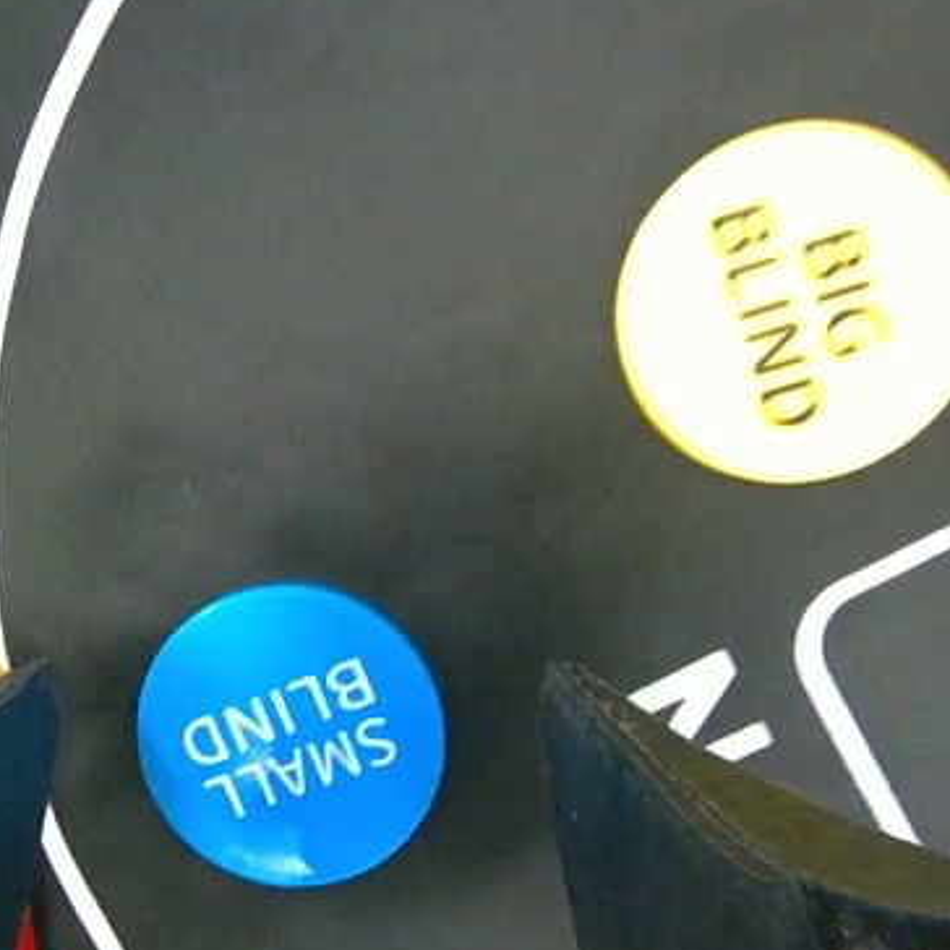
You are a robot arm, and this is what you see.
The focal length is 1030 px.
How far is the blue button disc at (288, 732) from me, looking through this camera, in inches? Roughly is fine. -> 6 inches
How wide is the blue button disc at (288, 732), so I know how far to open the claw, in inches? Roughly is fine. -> 2 inches
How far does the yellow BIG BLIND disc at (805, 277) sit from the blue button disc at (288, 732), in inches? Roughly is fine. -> 4 inches
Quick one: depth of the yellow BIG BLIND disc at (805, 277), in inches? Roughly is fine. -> 6 inches
